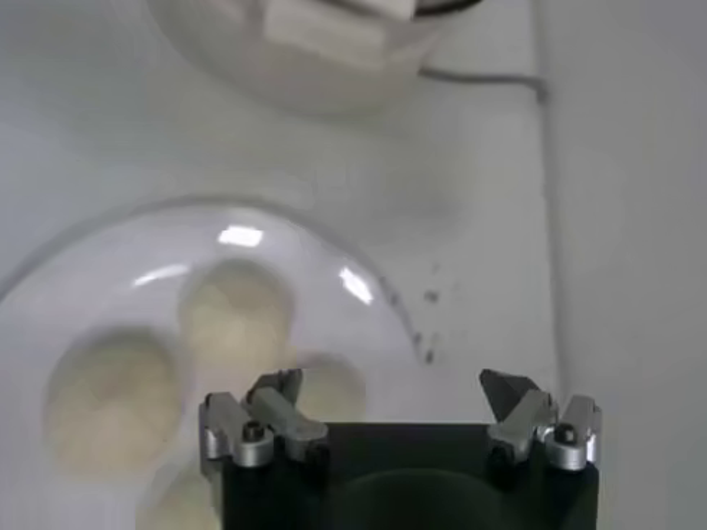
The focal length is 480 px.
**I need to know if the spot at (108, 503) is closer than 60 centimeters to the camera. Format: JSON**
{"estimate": true}

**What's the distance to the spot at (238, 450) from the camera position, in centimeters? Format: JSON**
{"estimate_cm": 14.4}

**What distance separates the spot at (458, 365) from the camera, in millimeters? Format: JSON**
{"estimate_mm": 435}

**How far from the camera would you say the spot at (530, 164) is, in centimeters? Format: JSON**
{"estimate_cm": 53.4}

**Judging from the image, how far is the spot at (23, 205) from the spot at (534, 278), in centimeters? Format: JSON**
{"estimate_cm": 45.2}

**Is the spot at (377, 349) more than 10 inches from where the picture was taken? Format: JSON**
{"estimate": true}

